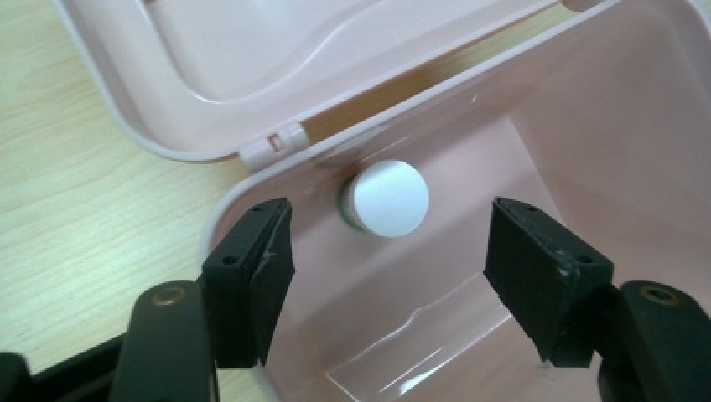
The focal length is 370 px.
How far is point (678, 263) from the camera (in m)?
0.204
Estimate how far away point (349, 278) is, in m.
0.233
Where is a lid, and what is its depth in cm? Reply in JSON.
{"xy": [215, 71], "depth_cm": 13.5}
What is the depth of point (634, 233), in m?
0.224
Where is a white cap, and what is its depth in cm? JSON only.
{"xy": [388, 196], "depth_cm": 18.6}
